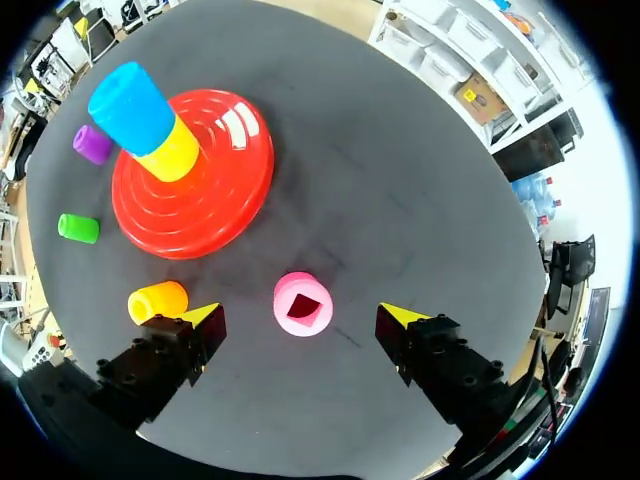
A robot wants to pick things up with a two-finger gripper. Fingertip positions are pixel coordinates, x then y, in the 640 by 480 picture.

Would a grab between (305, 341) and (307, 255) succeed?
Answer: Yes

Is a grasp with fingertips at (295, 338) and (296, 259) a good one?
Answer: Yes

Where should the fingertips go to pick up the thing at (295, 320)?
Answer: [[263, 309], [337, 289]]

